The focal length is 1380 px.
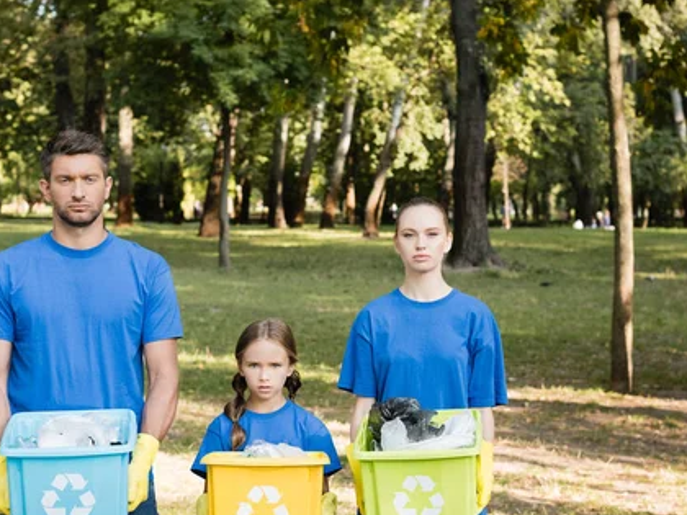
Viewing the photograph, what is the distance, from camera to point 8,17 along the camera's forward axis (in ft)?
150

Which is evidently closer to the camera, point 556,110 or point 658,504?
point 658,504

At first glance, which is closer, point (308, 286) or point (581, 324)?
point (581, 324)

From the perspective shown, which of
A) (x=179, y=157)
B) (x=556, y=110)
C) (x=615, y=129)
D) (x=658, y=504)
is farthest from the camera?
(x=179, y=157)

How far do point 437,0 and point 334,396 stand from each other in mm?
26396

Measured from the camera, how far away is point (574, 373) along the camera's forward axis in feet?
44.9

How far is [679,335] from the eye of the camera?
660 inches

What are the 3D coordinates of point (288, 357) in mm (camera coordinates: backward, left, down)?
(-4259, 168, 307)

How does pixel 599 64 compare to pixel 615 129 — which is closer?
pixel 615 129

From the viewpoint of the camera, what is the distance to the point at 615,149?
12165 millimetres

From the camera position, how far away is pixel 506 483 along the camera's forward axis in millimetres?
8620

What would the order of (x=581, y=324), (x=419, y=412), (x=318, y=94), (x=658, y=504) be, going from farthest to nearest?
(x=318, y=94), (x=581, y=324), (x=658, y=504), (x=419, y=412)

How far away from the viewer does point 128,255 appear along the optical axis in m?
4.05

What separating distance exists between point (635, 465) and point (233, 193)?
224 ft

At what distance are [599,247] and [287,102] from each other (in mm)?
21953

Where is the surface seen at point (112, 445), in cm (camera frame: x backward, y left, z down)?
(-376, 63, 51)

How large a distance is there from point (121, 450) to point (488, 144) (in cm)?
4227

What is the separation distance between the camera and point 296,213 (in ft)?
181

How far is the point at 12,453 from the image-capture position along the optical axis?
142 inches

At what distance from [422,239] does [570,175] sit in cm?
6266

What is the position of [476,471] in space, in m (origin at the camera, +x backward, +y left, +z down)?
(-3.91, -0.38, 0.61)

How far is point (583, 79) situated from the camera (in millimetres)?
57756

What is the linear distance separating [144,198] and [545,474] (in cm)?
6421
